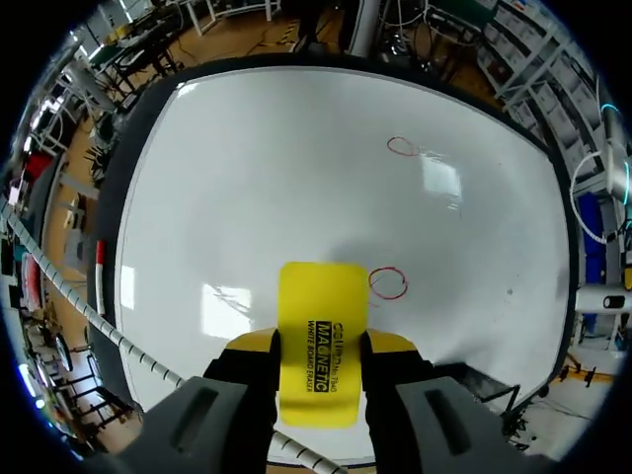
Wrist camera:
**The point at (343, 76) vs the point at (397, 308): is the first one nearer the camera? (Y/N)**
N

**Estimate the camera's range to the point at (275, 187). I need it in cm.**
20.7 centimetres

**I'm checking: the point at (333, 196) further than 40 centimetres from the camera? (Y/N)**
N

